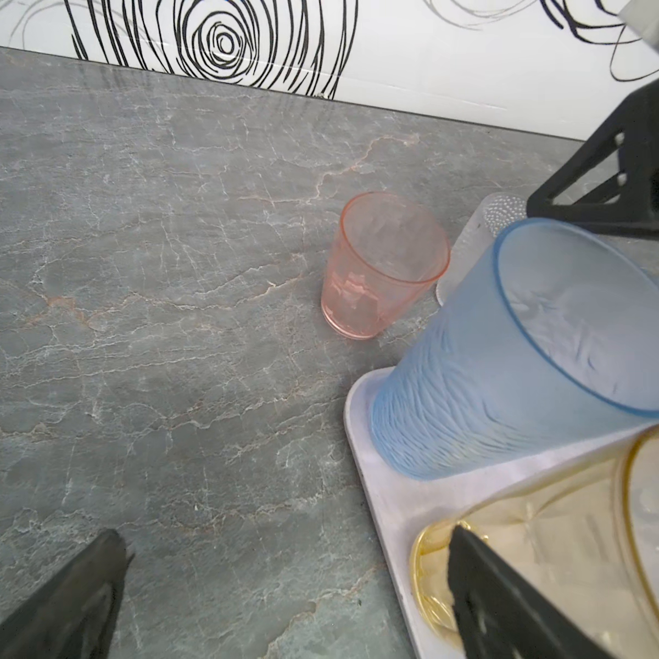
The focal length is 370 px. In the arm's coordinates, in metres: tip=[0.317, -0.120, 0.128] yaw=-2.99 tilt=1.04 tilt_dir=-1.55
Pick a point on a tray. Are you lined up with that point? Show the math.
Tray: pixel (407, 504)
Where the gripper would land if lowered vertically: (235, 567)
Error right in the image ≈ 0.104 m
Error up in the image ≈ 0.032 m
Image right, in the arm's axes = (cos(yaw), sin(yaw)) = (cos(-2.99), sin(-2.99)) = (-0.989, -0.151)
Image up, in the arm's axes = (-sin(yaw), cos(yaw)) = (0.151, -0.989)
Move = error right × image right + error up × image up = 0.104 × (-0.989, -0.151) + 0.032 × (0.151, -0.989) = (-0.098, -0.047) m
Goal = tip + move = (0.317, -0.120) + (-0.098, -0.047) = (0.219, -0.167) m
Length of the move = √((-0.098)² + (-0.047)²) = 0.109 m
Lined up (within 0.02 m)? 0.109 ≥ 0.02, so no
